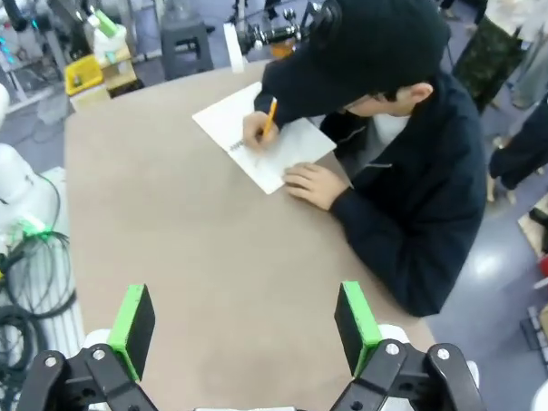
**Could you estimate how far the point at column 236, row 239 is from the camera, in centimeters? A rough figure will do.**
61 cm

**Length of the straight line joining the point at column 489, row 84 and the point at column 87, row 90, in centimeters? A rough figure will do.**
244 cm

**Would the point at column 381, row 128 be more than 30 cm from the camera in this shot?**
yep

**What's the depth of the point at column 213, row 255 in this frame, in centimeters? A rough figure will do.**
59 cm

